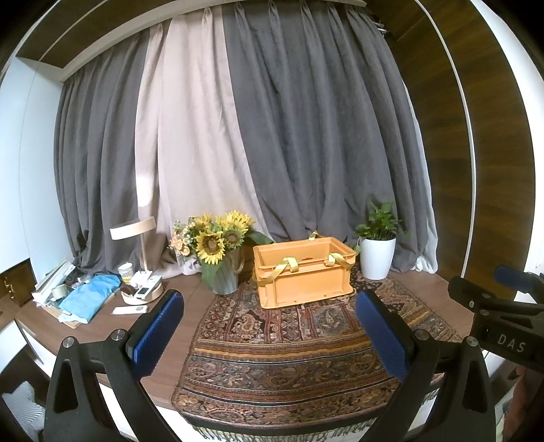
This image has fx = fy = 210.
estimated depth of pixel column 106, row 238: 0.740 m.
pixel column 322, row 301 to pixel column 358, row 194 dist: 0.441 m.
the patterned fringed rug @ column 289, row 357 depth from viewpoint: 0.400 m.
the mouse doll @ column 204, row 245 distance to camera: No mouse doll in this image.
